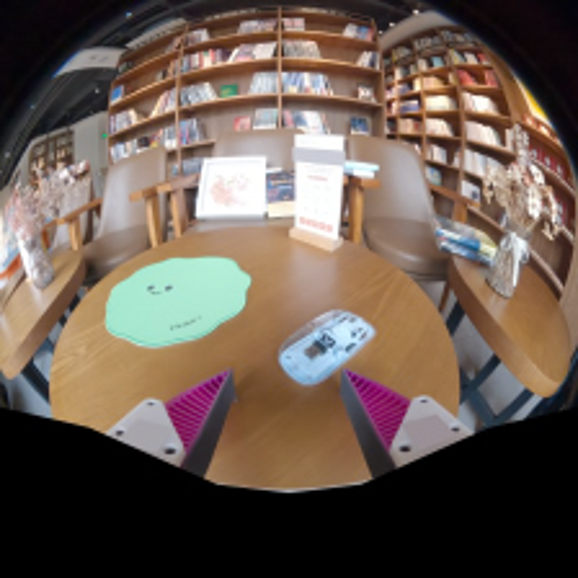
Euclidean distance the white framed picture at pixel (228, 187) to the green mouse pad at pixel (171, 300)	75cm
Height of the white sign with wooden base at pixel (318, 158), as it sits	21cm
